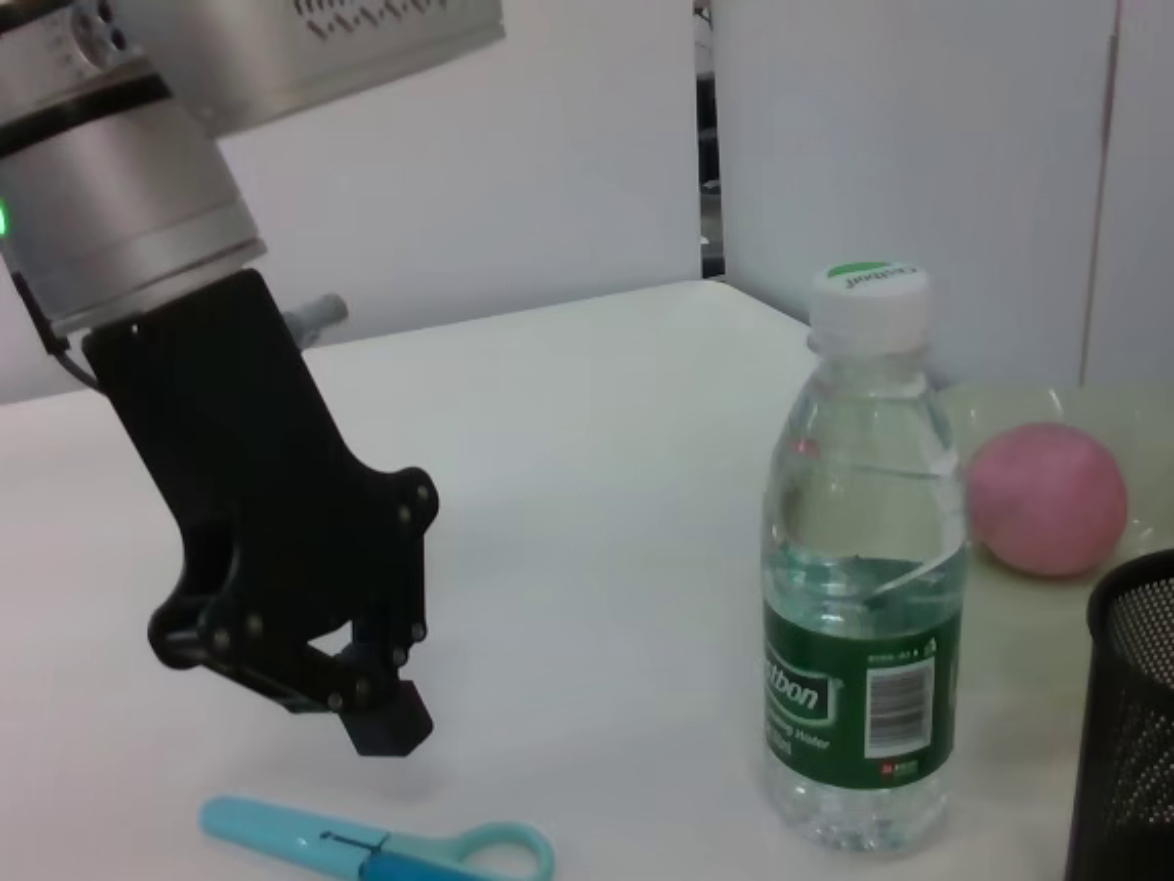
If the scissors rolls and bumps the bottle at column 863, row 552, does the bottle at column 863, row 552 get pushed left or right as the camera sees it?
right
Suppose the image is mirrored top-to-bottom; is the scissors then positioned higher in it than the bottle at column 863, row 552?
yes
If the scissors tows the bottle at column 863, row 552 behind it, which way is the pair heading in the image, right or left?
left
